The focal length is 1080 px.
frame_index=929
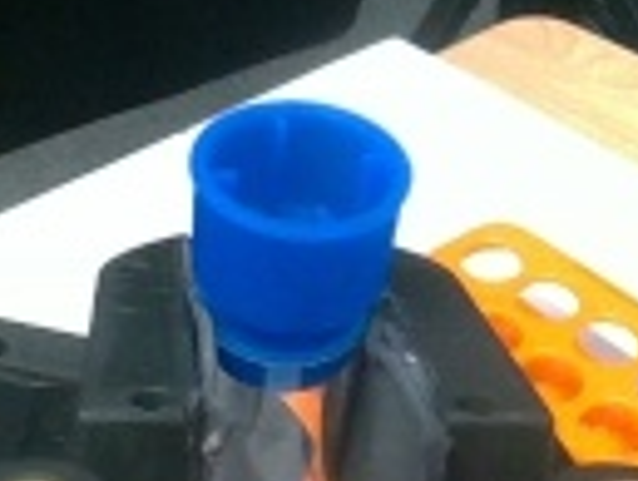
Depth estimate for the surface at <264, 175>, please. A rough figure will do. 72 mm.
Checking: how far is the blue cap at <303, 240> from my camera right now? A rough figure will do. 66 mm.
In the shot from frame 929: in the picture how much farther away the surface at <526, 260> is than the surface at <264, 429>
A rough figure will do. 257 mm.
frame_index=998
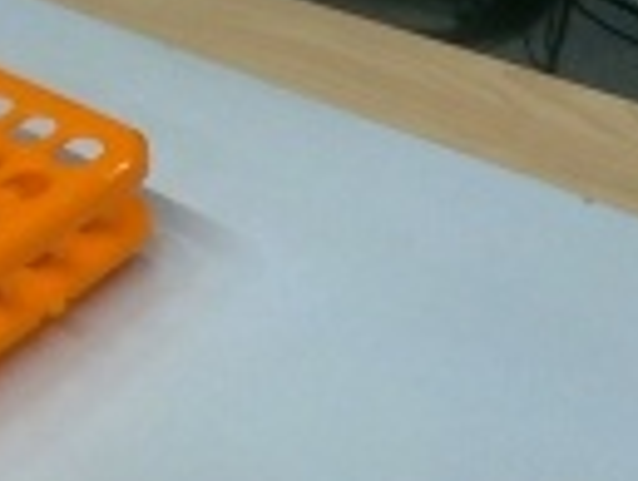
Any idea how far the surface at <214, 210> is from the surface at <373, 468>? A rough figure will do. 128 mm.
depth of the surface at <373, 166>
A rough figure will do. 407 mm.
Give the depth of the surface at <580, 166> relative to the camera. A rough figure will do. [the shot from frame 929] 462 mm.
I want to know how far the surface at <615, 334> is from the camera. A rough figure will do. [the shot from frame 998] 338 mm.
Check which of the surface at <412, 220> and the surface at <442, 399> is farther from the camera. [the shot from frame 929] The surface at <412, 220>.
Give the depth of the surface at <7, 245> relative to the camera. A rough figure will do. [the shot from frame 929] 434 mm.
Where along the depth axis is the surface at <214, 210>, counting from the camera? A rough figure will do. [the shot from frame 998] 389 mm.
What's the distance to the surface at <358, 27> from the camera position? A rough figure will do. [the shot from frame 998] 531 mm.
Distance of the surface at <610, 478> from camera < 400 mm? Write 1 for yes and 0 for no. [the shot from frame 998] 1
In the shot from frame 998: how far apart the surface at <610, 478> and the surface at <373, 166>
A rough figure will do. 154 mm.
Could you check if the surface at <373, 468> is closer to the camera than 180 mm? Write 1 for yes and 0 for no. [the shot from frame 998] 0
